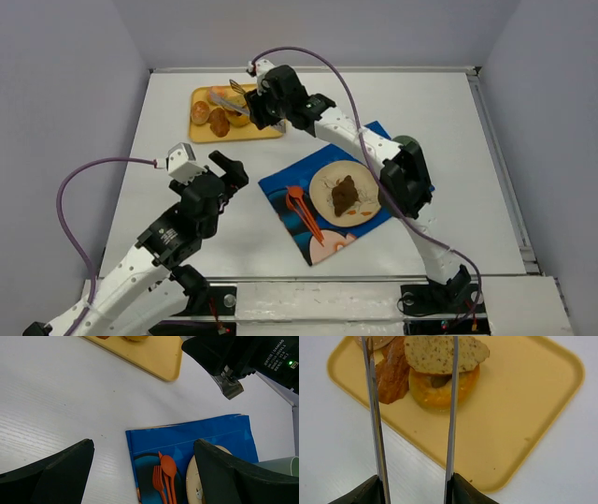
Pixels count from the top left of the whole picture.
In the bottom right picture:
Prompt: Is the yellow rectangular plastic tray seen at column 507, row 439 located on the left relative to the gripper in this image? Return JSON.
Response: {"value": false}

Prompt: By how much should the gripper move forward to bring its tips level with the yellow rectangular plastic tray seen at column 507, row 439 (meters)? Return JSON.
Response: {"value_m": 0.112}

